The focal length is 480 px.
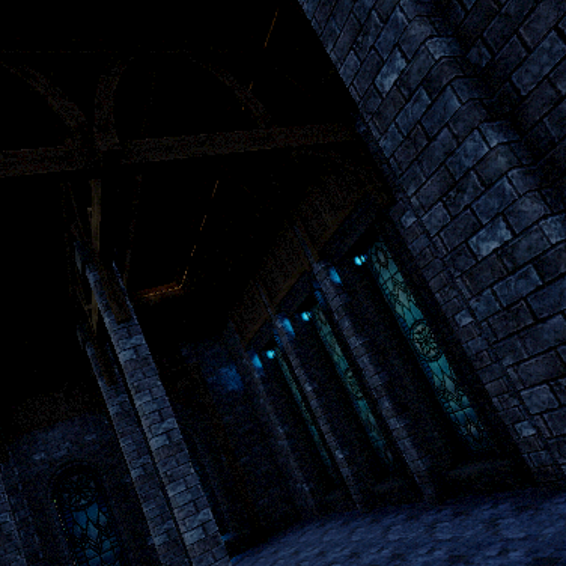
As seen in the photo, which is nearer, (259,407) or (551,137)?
(551,137)

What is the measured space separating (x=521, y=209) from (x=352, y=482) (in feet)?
34.6

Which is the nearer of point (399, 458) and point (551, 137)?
point (551, 137)

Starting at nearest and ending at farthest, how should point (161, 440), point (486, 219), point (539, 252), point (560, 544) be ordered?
point (539, 252), point (486, 219), point (560, 544), point (161, 440)

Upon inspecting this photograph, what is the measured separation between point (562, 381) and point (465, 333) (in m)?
4.89

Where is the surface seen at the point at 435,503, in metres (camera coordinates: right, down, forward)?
(3.13, 4.53, 9.31)

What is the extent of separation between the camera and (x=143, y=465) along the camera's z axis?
37.4 feet

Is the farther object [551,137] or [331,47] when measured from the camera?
[331,47]

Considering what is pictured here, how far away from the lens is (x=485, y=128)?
3.20m

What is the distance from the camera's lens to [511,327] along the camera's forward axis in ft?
10.8

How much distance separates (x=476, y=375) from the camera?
318 inches

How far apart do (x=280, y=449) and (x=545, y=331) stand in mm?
13744

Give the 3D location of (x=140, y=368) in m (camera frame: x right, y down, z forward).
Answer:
(-2.49, 1.55, 8.51)

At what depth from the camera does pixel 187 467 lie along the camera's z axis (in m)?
7.97

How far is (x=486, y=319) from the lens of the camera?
3.44 metres

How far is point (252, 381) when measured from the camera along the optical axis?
16359 mm

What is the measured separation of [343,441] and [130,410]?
5.53 m

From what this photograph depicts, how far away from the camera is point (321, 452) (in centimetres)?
1415

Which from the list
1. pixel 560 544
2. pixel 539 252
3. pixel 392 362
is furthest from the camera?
pixel 392 362

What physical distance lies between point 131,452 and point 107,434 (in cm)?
394

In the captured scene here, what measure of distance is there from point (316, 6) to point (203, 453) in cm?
1402

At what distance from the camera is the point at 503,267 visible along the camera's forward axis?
3245 millimetres

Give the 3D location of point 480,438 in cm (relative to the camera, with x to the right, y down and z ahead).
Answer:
(371, 294, 859)
